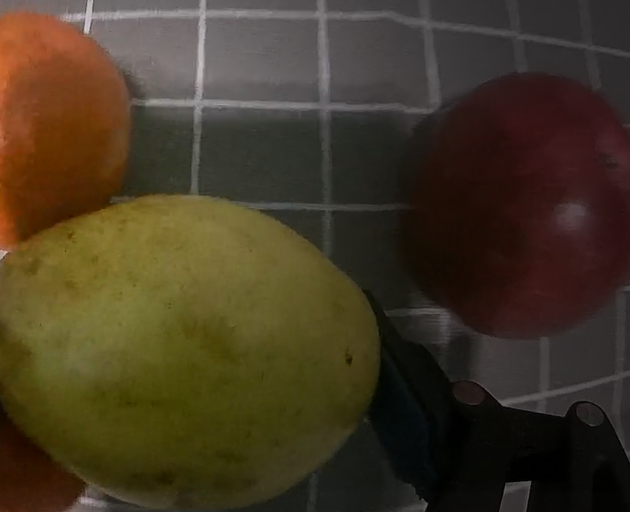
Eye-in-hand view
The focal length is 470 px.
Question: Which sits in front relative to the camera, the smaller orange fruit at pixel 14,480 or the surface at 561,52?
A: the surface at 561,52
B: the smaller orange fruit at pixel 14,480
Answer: B

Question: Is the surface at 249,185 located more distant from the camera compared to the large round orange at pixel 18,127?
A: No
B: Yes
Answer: B

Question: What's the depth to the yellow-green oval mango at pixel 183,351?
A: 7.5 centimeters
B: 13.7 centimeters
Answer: A

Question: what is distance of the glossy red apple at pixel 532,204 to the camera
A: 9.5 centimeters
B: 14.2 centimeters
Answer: A

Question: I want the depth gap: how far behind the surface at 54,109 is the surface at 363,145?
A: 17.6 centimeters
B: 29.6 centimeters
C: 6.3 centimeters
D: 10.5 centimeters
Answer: C

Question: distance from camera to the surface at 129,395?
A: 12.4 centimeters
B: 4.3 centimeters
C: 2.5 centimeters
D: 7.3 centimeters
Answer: D

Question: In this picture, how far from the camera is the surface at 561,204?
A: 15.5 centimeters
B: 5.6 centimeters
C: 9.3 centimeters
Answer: C

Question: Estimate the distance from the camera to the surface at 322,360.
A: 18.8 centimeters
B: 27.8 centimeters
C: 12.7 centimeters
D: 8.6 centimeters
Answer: D

